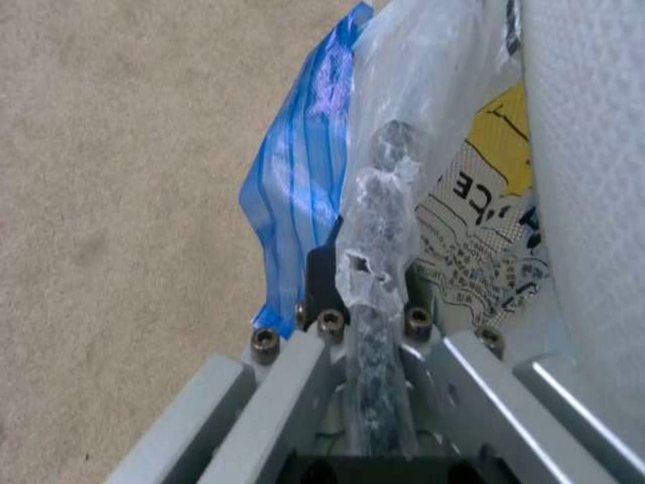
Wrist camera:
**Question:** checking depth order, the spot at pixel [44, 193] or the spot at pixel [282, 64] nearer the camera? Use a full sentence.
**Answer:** From the camera's viewpoint, the closer of the spot at pixel [44, 193] and the spot at pixel [282, 64] is the spot at pixel [44, 193].

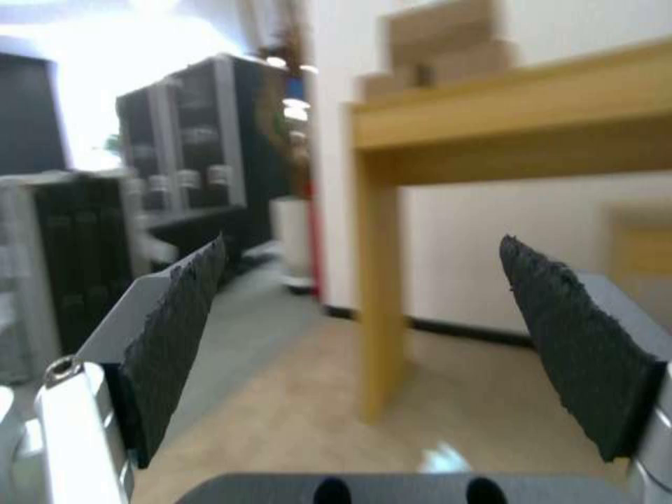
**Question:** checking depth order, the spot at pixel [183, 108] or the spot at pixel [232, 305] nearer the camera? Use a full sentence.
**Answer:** From the camera's viewpoint, the closer of the spot at pixel [183, 108] and the spot at pixel [232, 305] is the spot at pixel [232, 305].

